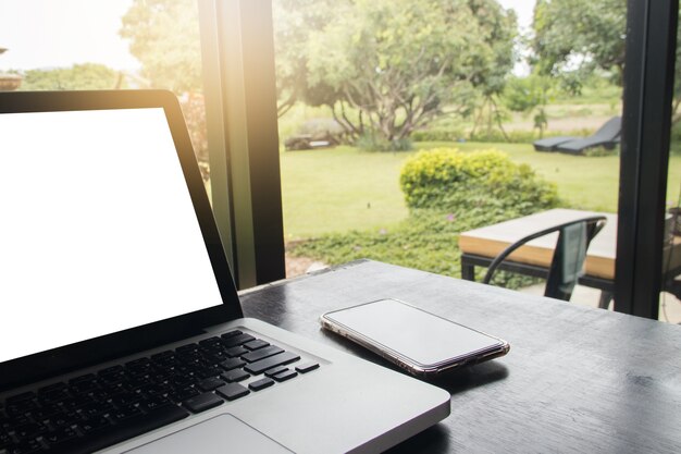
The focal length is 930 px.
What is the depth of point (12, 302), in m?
0.575
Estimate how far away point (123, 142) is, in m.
0.605
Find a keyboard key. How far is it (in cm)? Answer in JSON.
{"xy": [271, 363], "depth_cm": 57.5}
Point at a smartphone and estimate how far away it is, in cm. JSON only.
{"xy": [413, 336], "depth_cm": 60.2}
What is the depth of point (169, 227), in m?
0.608
